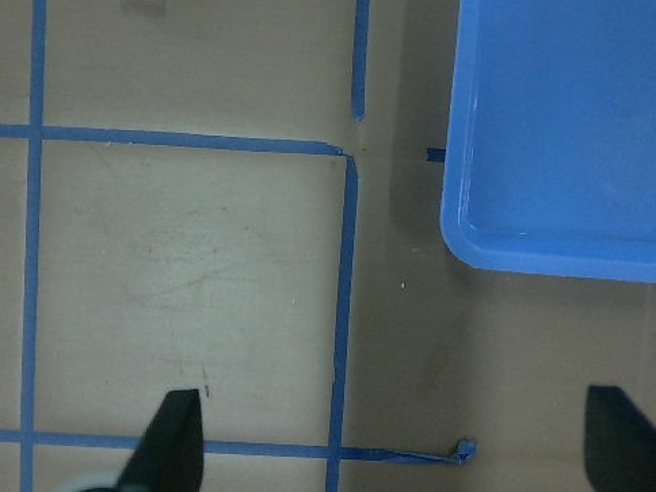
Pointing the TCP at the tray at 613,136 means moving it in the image up.
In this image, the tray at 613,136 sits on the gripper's right.
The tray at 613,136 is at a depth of 48 cm.
